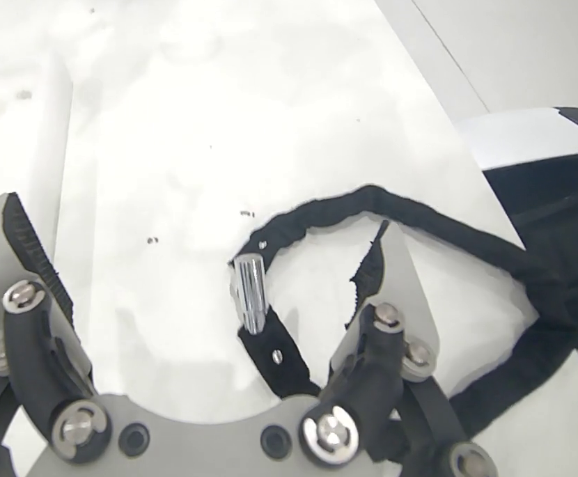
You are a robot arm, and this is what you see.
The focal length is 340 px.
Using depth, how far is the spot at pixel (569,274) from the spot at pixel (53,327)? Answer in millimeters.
~762 mm
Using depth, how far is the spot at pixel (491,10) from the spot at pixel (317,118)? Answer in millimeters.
~1713 mm
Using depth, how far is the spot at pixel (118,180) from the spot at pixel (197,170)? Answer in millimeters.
~72 mm
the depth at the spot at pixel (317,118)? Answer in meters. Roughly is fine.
~0.33 m
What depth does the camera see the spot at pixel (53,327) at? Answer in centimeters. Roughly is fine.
~7 cm
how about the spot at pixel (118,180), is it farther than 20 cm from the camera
Yes
